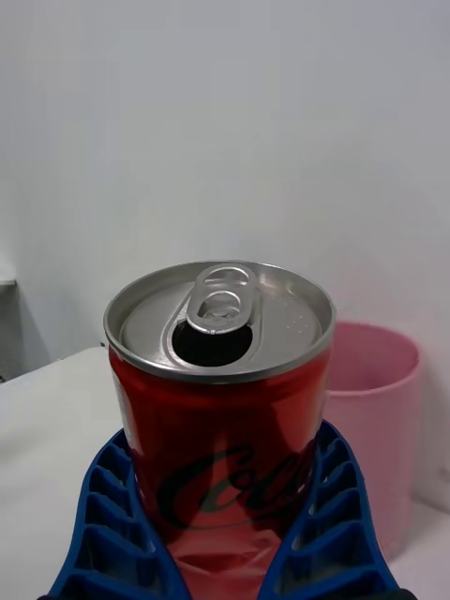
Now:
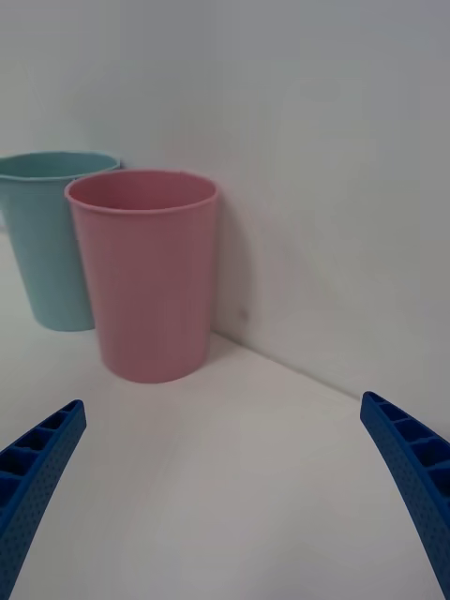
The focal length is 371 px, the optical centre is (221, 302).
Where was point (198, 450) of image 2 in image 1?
out of view
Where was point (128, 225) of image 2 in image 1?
[344, 411]
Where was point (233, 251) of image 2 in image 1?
[428, 408]
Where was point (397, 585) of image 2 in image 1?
out of view
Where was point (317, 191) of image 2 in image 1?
out of view
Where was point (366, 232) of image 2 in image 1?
out of view
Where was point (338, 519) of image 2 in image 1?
out of view
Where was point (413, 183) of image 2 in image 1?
out of view
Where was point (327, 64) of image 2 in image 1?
out of view
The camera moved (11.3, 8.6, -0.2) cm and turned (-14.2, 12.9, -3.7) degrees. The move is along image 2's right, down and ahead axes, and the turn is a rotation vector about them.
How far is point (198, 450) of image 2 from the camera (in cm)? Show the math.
Same point in image 1: out of view, so can't triangulate
Depth: about 37.5 cm
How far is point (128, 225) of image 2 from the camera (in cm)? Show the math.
Same point in image 1: (344, 411)
Lens distortion: small
Without the rotation = (344, 411) rotated by (14.2, -12.9, 3.7) degrees = (249, 318)
Shift in x = 249 - 128 = 121 px
Pixels from centre = 249 - 221 = 28 px
Depth = (focal length * move right - pixels from centre * move ahead) / shift = (371 * 11.3 - 28 * (-0.2)) / 121 = (4192.3 - (-5.6)) / 121 = 4197.9 / 121 = 34.7 cm
